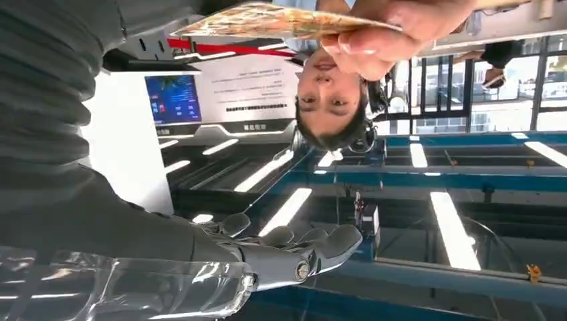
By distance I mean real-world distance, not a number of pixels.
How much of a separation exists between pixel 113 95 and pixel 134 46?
231.6 centimetres

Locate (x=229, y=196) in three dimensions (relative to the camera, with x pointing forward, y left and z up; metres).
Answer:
(3.641, 0.698, -0.429)

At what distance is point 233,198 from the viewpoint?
3617mm

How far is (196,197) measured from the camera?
3.765 m

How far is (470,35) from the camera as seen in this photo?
91.41 inches

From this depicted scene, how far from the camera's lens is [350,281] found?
7.620ft

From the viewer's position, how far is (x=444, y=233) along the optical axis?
2.494 meters

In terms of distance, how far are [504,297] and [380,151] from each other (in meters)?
2.443

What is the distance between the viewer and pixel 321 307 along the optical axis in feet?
6.564

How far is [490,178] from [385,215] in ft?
4.251

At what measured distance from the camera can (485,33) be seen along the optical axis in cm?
227.7

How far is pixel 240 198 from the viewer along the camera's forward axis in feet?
11.820

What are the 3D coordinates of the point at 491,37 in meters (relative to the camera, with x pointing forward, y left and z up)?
(2.270, -1.637, 0.998)
